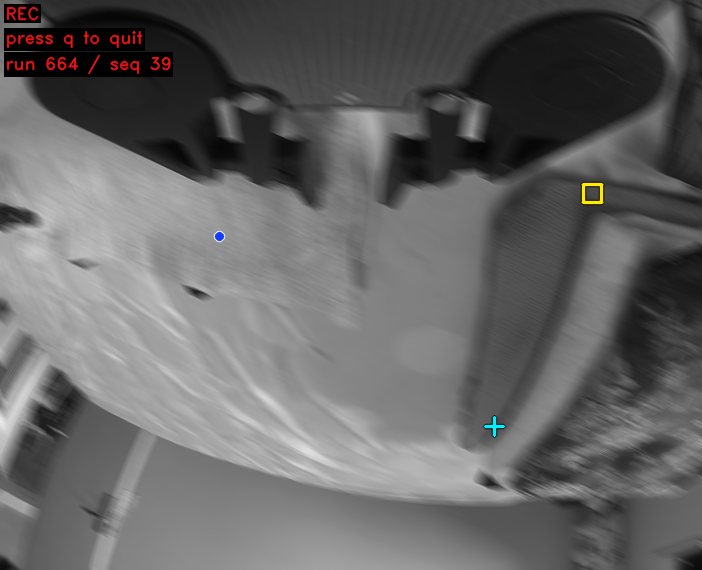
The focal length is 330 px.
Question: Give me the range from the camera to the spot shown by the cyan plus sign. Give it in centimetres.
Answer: That's 24.3 centimetres.

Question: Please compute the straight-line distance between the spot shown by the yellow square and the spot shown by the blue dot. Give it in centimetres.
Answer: Close to 22.7 centimetres.

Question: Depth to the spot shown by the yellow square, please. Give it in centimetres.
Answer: Close to 13.2 centimetres.

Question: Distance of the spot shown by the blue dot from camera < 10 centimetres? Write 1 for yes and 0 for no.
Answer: 0

